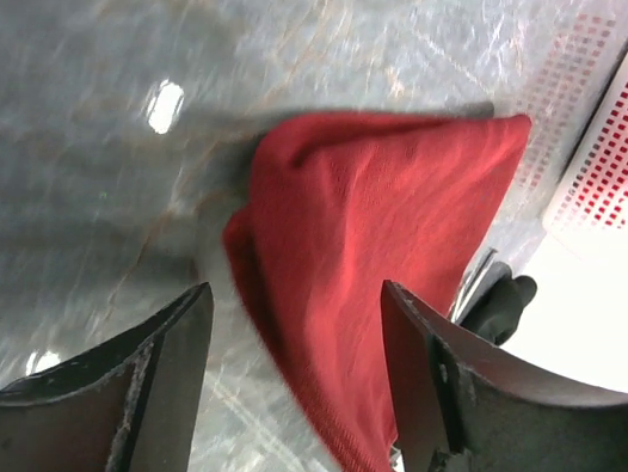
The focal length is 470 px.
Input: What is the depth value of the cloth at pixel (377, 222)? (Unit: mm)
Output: 208
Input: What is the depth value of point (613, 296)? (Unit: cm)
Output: 77.8
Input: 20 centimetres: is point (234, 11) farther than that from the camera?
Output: No
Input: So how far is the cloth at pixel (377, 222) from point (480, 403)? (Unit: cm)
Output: 14.4
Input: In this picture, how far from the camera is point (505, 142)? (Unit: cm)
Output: 27.4
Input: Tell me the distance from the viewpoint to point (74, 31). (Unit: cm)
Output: 8.7
